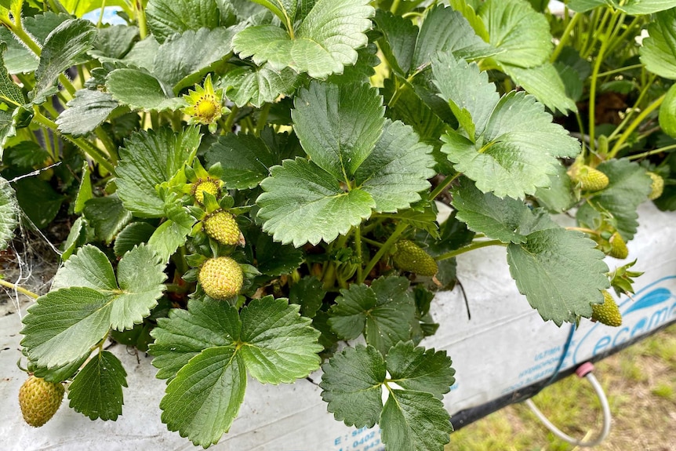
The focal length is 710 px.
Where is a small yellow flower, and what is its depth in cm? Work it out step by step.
Pixel: (205, 105)
Endpoints: (207, 75), (209, 131)
Span in pixels = √((209 − 207)² + (131 − 75)²) = 56 px
Real span ≈ 3.1 cm
Depth = focal length × real span / span in pixels = 710 × 3.1 / 56 = 39.3 cm
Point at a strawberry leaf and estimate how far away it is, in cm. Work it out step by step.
Pixel: (343, 166)
Endpoints: (269, 232), (399, 122)
Span in pixels = √((399 − 269)² + (232 − 122)²) = 170 px
Real span ≈ 9.3 cm
Depth = focal length × real span / span in pixels = 710 × 9.3 / 170 = 38.8 cm
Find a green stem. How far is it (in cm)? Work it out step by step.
Pixel: (595, 78)
Endpoints: (592, 150), (614, 12)
Span in pixels = √((614 − 592)² + (150 − 12)²) = 140 px
Real span ≈ 12.6 cm
Depth = focal length × real span / span in pixels = 710 × 12.6 / 140 = 63.9 cm
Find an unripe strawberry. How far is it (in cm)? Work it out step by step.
Pixel: (39, 400)
Endpoints: (30, 424), (47, 382)
Span in pixels = √((47 − 30)² + (424 − 382)²) = 45 px
Real span ≈ 2.6 cm
Depth = focal length × real span / span in pixels = 710 × 2.6 / 45 = 41.0 cm
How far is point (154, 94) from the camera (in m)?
0.409
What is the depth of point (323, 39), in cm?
38.3
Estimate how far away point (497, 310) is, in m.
0.568
